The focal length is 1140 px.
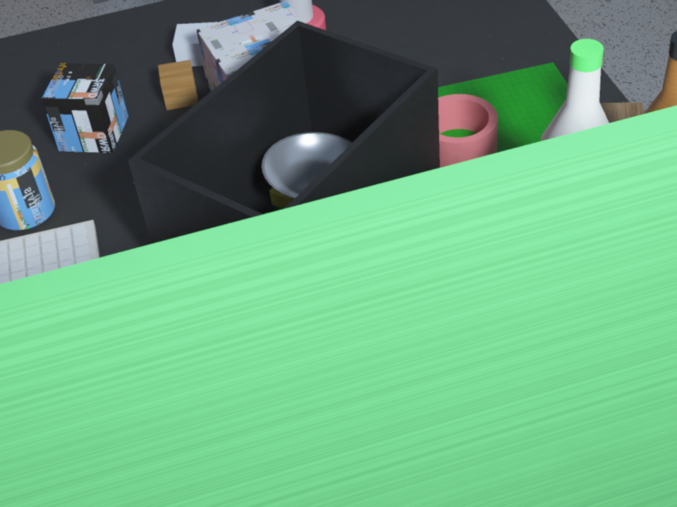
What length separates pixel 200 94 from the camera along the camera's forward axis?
5.170 ft

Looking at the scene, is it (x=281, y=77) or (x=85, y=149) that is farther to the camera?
(x=85, y=149)

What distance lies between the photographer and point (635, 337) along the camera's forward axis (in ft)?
2.782

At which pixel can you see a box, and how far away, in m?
(85, 107), 1.451 m

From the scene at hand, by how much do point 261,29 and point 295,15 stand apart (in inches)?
2.05

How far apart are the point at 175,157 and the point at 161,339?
1.957 feet

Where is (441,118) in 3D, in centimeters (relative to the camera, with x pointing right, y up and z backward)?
(13.1, 17.2, -146.0)

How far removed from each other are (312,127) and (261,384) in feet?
2.516

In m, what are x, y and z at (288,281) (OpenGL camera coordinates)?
(-0.030, -0.017, -0.700)

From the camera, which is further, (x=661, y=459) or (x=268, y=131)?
(x=268, y=131)

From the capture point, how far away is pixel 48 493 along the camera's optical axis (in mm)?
770

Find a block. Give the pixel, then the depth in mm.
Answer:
(178, 84), 1532 mm

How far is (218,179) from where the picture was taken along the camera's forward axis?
4.451 feet

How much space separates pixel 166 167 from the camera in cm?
126.6

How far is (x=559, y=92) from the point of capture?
1514mm

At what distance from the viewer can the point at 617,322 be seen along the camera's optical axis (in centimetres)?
82.8

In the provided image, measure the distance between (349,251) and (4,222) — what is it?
815 mm

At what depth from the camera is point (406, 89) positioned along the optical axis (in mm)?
1330

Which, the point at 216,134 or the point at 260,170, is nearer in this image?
the point at 216,134
